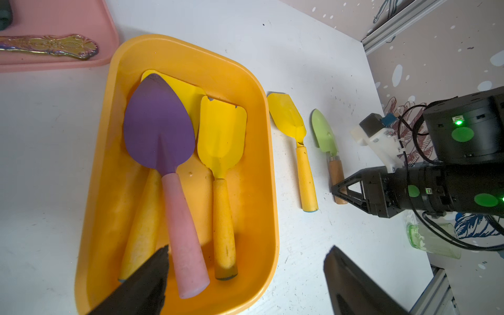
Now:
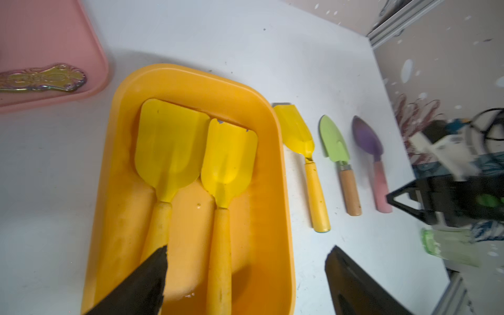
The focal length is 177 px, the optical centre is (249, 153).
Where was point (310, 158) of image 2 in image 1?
[301, 142]
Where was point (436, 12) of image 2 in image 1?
[424, 21]
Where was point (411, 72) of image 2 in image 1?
[401, 77]
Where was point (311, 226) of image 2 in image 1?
[300, 206]
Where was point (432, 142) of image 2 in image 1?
moved
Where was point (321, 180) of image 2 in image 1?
[311, 166]
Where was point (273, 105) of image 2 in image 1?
[268, 90]
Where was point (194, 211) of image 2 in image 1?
[190, 178]
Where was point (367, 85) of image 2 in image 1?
[359, 85]
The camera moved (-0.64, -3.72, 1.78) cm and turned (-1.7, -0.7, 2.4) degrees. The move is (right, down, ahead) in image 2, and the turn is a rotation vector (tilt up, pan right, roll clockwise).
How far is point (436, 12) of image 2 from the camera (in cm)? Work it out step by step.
Match in image 1: (424, 21)
Lens distortion: small, but non-square pixels can throw off triangulation
Estimated depth ≈ 49.8 cm
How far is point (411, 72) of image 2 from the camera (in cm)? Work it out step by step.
Match in image 1: (401, 77)
Lens distortion: small
Without the rotation = (401, 77) rotated by (1.7, 0.7, -2.4) degrees = (403, 63)
Parallax in y = 63 − 72 = -9 px, too small to triangulate
Estimated depth ≈ 55.9 cm
